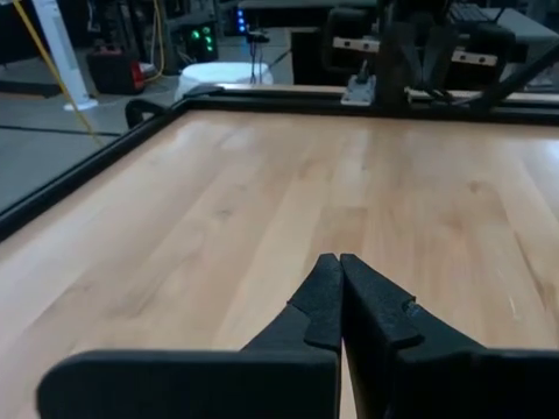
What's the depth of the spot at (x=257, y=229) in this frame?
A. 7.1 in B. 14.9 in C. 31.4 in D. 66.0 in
B
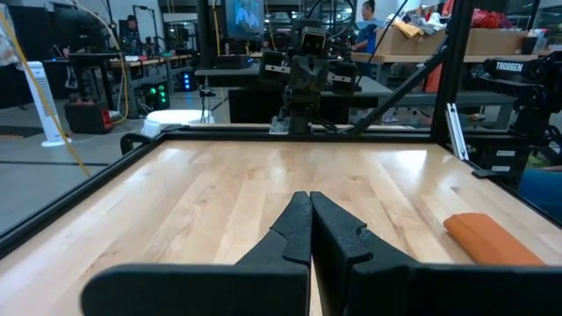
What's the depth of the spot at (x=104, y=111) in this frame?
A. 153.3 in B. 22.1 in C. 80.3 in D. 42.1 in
A
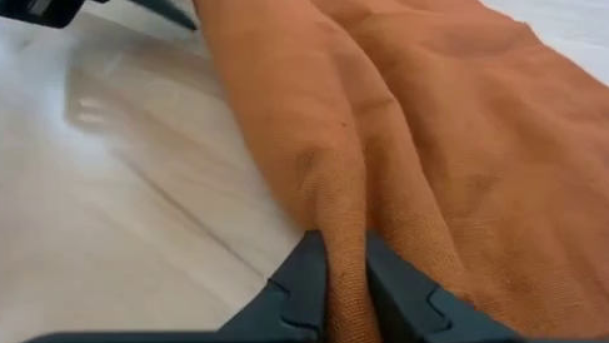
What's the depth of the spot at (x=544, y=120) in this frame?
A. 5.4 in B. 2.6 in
A
